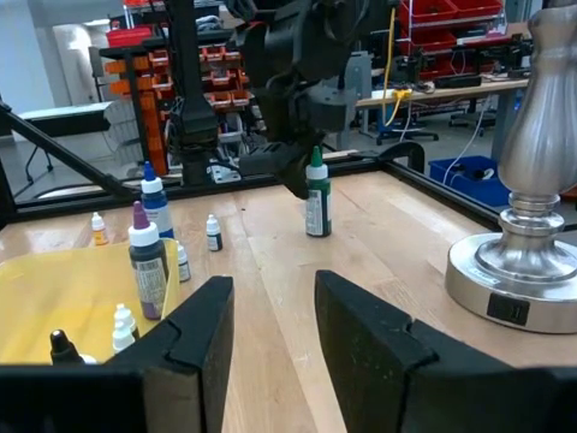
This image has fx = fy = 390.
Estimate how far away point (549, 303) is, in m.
0.309
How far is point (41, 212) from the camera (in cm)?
71.8
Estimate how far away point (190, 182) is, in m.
0.740
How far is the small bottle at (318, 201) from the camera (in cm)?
52.1
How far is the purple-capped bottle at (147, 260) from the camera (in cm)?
35.7
